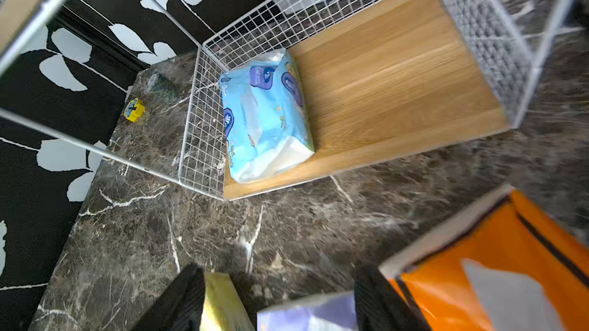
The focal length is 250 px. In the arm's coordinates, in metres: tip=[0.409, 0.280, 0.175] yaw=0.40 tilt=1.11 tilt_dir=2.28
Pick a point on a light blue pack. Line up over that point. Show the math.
Light blue pack: at (268, 135)
Going straight down, the gripper lands at: (372, 286)
Gap right in the picture ≈ -0.065 m
Gap up in the picture ≈ 0.123 m
Picture right, in the arm's axes = (cos(yaw), sin(yaw)) = (cos(0.40), sin(0.40)) = (0.921, 0.389)
Picture up, in the arm's axes = (-sin(yaw), cos(yaw)) = (-0.389, 0.921)
Move = gap right × picture right + gap up × picture up = -0.065 × (0.921, 0.389) + 0.123 × (-0.389, 0.921) = (-0.108, 0.088) m
Goal = tip + move = (0.409, 0.280) + (-0.108, 0.088) = (0.301, 0.368) m
Length of the move = √((-0.108)² + 0.088²) = 0.139 m
Lined up before the move (within 0.02 m)? 0.139 ≥ 0.02, so no
